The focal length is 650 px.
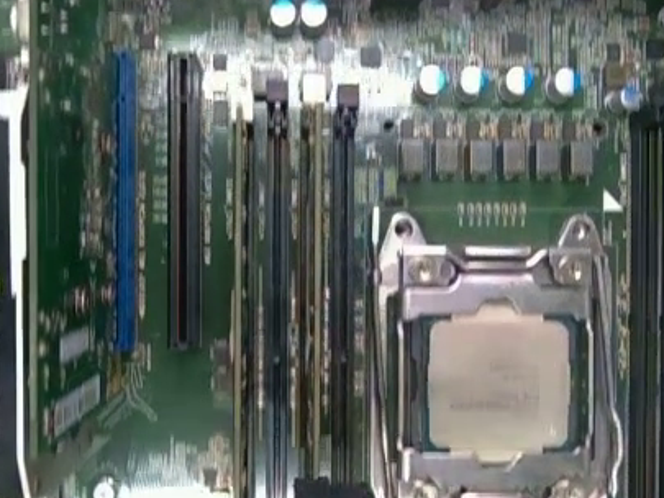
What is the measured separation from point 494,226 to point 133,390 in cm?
12.4

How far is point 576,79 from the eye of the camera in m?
0.201

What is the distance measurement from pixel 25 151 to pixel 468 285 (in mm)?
130

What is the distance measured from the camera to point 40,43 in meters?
0.130

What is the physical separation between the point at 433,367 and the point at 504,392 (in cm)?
2.3

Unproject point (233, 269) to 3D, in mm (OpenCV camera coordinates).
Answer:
(-31, 6, 201)

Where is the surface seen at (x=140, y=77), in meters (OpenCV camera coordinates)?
(-0.060, -0.054, 0.200)

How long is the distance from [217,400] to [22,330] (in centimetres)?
8.2

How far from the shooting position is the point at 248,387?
19.9cm

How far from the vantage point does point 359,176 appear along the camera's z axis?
0.671 ft

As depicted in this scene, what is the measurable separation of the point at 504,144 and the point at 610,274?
5.3cm

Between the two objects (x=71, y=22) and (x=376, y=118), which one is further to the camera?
(x=376, y=118)

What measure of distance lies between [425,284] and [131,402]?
0.098 m

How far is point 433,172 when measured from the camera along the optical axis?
0.205 metres

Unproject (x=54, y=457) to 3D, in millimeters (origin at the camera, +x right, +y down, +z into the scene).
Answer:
(-65, 49, 147)

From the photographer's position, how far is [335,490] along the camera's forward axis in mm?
151

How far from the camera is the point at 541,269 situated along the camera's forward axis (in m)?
0.206

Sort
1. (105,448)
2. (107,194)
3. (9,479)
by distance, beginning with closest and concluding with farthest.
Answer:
(9,479)
(107,194)
(105,448)

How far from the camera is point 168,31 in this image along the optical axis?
0.659ft

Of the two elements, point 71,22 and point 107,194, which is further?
point 107,194

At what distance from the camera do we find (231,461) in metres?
0.201

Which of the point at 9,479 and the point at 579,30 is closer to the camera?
the point at 9,479

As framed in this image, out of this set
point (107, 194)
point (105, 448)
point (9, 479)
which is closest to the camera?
point (9, 479)
